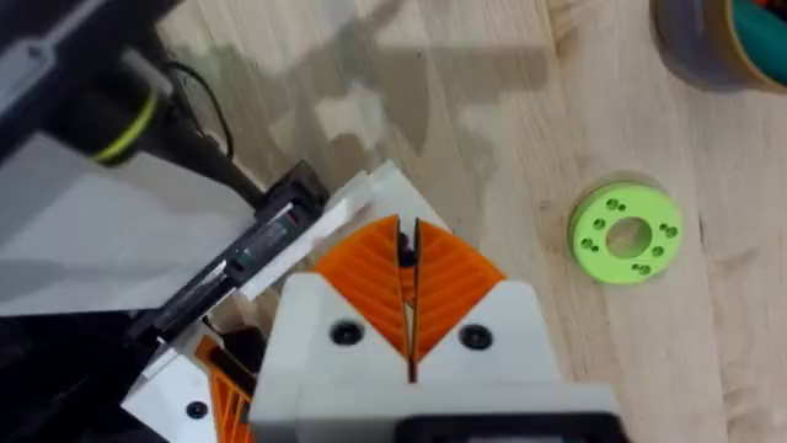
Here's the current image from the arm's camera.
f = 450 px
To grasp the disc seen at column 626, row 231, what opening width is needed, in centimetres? 9.2 cm
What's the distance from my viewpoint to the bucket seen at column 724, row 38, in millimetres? 257 mm
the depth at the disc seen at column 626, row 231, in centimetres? 39.0 cm
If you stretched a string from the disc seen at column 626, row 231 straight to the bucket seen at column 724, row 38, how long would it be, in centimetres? 17.7 cm
